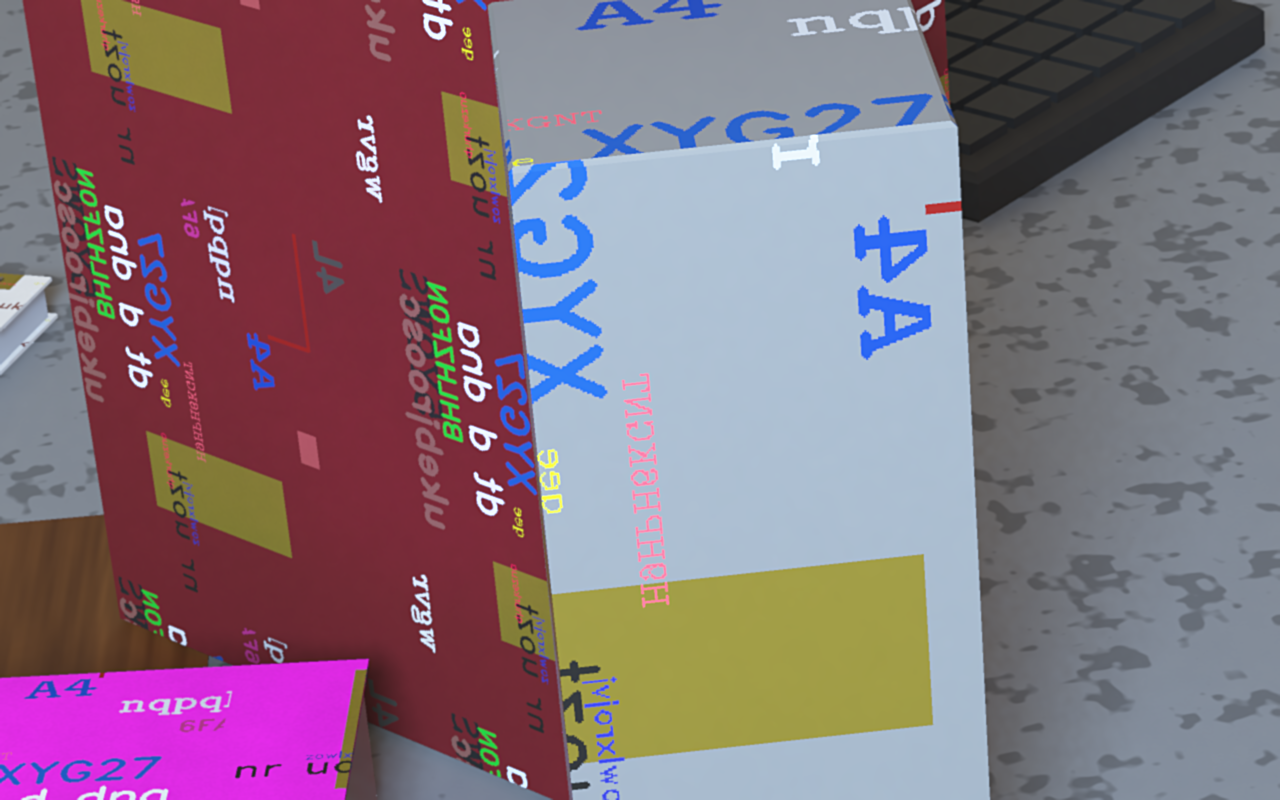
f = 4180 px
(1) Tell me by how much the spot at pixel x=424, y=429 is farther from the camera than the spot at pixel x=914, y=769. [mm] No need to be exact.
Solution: About 129 mm
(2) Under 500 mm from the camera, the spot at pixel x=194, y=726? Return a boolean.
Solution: False
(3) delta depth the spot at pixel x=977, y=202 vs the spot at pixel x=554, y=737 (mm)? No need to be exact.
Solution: About 228 mm
